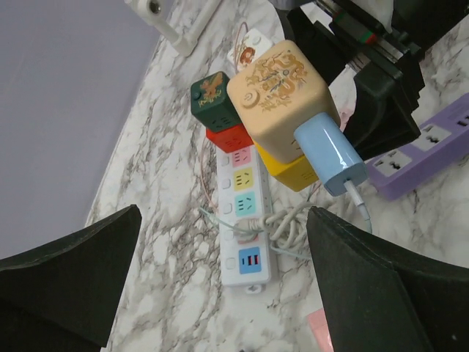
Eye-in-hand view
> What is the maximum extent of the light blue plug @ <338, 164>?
That's around 0.044 metres.
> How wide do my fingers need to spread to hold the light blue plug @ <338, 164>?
Roughly 0.025 metres.
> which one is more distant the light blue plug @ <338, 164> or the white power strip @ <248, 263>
The more distant is the white power strip.
